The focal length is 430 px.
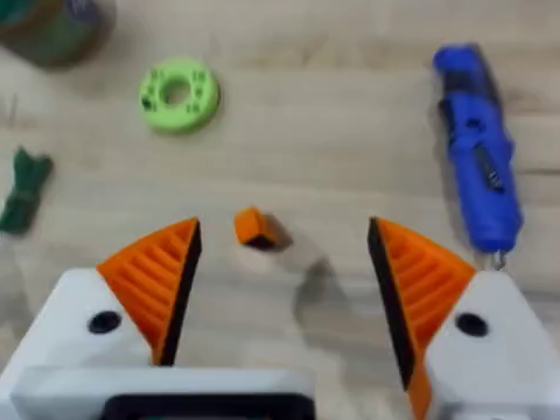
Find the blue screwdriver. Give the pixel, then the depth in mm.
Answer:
(477, 163), 373 mm

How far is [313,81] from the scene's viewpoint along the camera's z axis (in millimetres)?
464

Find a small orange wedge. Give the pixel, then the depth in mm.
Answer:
[257,226], 360 mm

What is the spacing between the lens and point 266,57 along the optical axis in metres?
0.48

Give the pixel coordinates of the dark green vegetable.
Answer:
[22, 189]

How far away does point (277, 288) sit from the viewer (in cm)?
42.5

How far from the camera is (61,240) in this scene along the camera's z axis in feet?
1.57

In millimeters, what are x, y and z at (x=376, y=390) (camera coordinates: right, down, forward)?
(88, 164, 392)

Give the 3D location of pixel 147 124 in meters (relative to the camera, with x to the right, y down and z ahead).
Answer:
(-0.153, -0.099, 0.490)

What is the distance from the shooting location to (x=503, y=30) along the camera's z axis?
0.44m

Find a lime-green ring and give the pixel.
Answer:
(180,97)

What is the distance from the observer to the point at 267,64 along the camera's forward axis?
1.573ft

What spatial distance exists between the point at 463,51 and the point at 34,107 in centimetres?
49.5

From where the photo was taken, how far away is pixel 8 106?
1.746 feet

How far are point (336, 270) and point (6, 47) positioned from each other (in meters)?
0.43

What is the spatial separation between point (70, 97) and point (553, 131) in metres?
0.53

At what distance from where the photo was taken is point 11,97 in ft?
1.75

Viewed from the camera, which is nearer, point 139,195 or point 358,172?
point 358,172

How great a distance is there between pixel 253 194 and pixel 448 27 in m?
0.27

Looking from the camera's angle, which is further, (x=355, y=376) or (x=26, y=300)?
(x=26, y=300)
